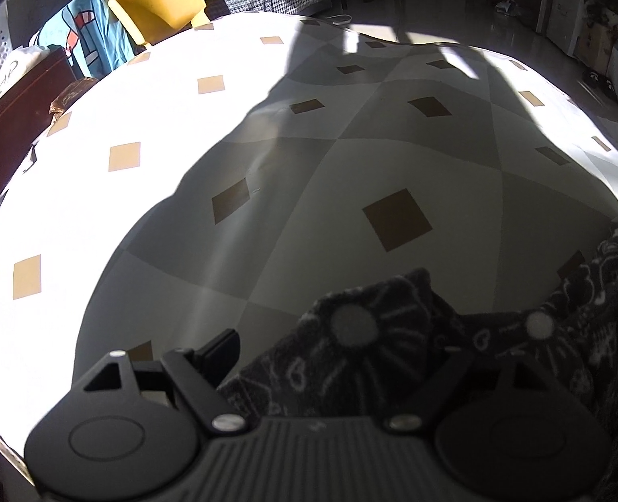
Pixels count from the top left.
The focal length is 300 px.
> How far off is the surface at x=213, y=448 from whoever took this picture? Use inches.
2.0
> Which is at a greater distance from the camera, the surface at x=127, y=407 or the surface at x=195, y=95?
surface at x=195, y=95
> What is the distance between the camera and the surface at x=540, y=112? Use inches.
11.9
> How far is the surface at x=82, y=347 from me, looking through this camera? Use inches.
7.7
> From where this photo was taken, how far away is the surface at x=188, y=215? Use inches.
10.8
